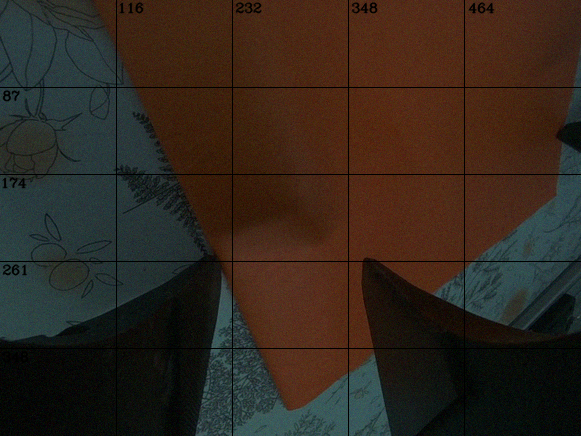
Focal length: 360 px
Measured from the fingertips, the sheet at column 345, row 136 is six centimetres away.
